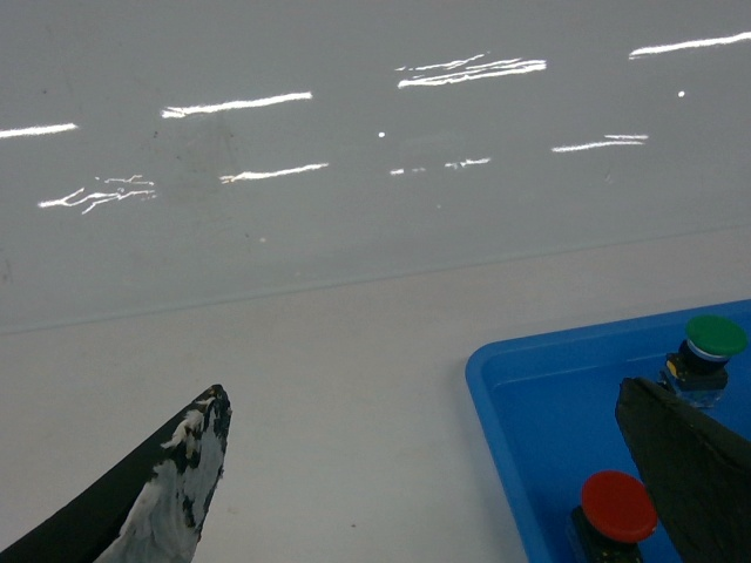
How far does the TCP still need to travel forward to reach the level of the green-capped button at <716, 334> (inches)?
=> Approximately 7.9 in.
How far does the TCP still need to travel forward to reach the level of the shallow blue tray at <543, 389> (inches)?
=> Approximately 9.1 in.
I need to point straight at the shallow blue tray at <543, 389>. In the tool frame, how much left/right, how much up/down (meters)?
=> It's 0.127 m to the right and 0.204 m down.
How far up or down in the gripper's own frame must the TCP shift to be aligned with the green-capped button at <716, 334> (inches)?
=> You'd move 4.9 in down.
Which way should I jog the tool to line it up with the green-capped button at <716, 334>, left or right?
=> From what I can see, right.
